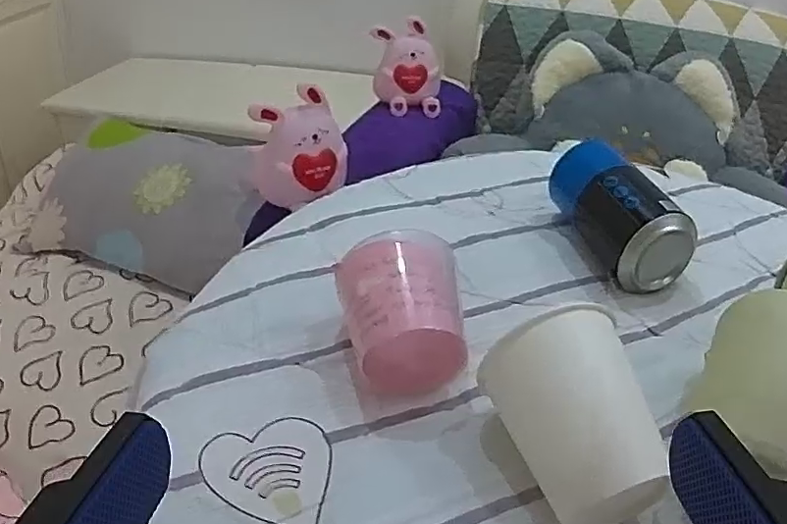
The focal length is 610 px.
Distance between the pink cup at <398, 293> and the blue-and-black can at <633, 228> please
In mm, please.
162 millimetres
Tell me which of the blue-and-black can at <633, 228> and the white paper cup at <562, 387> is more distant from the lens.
the blue-and-black can
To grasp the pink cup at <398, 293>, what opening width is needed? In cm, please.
5.8 centimetres
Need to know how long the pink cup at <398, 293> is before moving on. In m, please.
0.086 metres
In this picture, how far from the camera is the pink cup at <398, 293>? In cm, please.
29.9 centimetres
